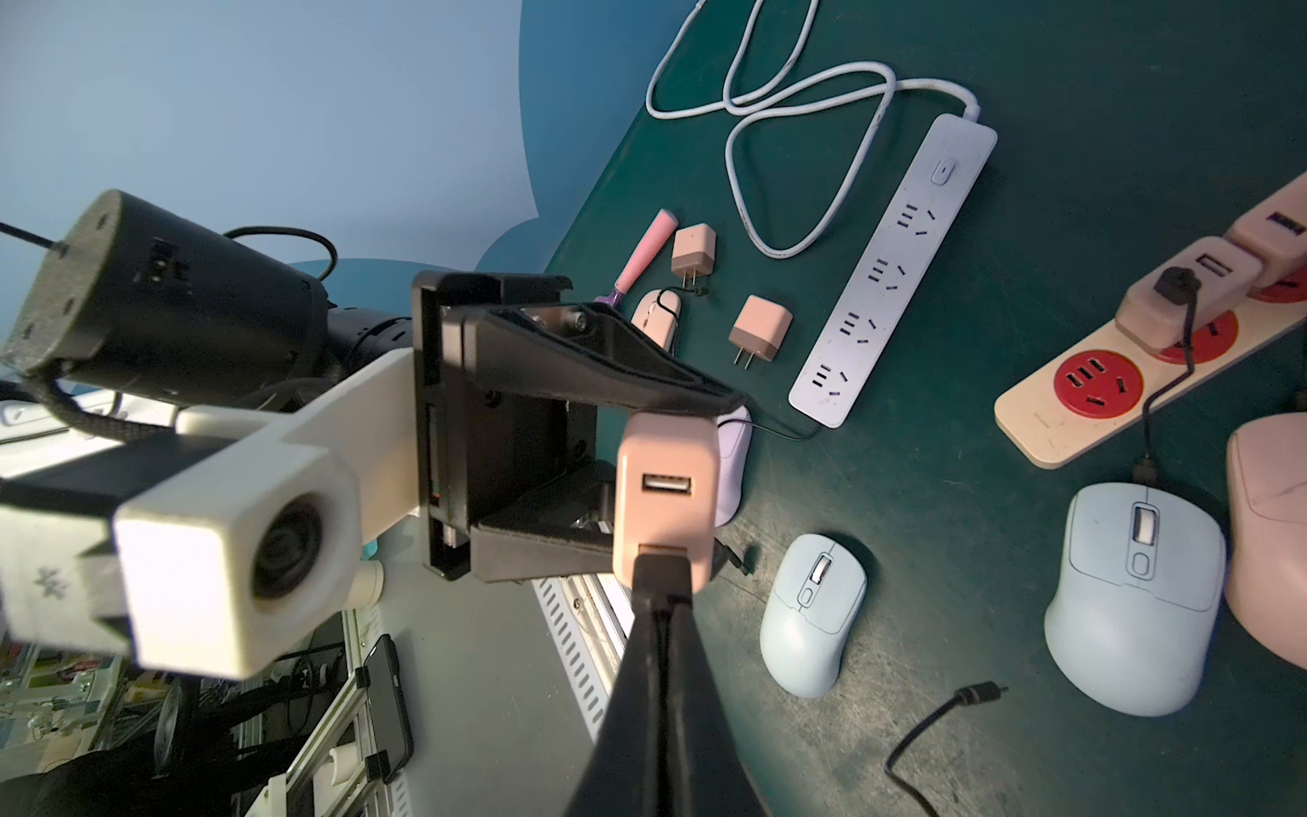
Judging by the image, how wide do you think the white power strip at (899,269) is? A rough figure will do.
Something like 45 millimetres.
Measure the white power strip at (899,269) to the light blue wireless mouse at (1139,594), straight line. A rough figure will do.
About 219 millimetres apart.
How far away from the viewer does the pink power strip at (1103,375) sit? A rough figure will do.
Approximately 263 millimetres.
